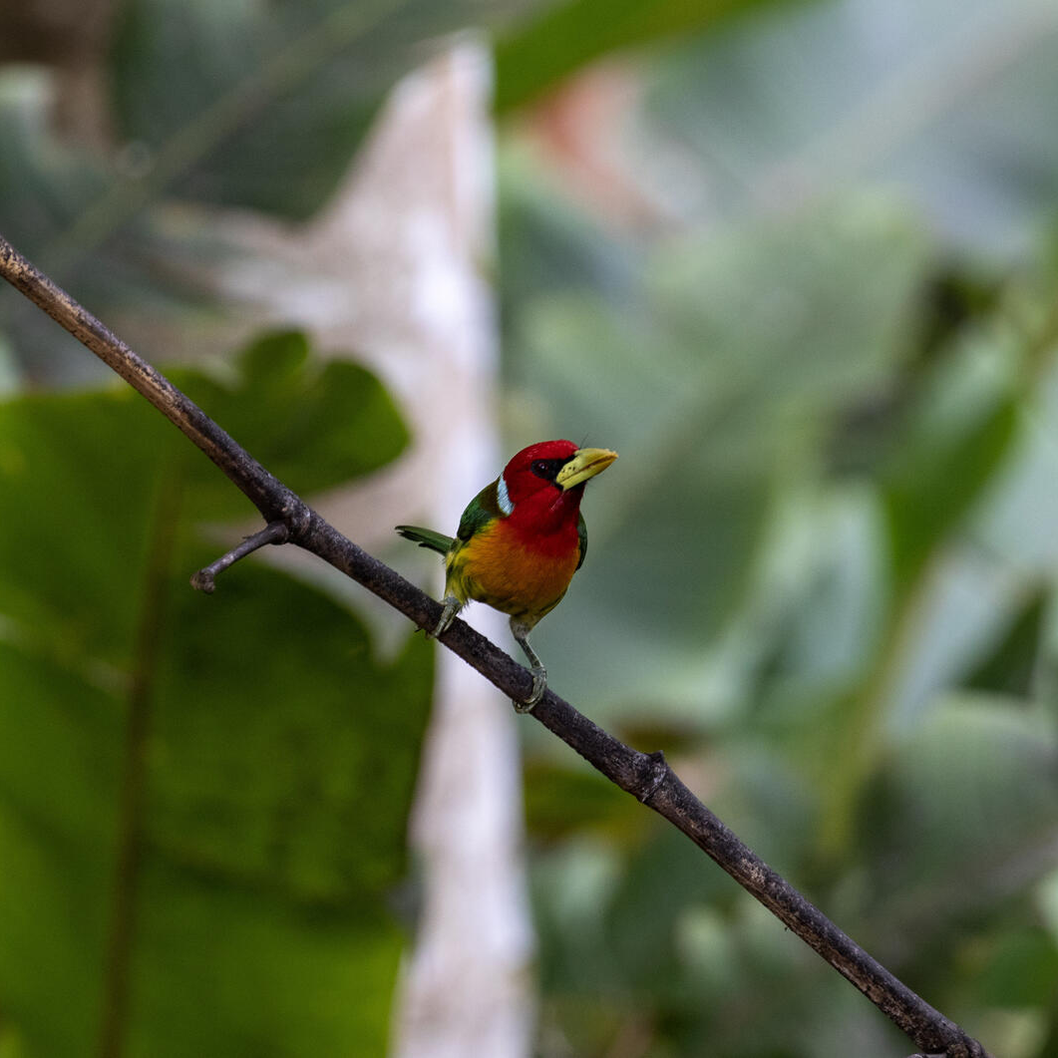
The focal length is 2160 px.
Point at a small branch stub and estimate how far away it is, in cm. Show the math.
Position in the image: (238, 554)
Endpoints: (192, 585), (286, 525)
Size in pixels = √((286 - 192)² + (585 - 525)²) = 112 px
Physical size ≈ 4.2 cm
Distance from the camera = focal length · physical size / size in pixels = 2160 · 4.2 / 112 = 81.0 cm
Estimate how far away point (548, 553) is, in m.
0.909
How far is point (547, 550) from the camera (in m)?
0.909
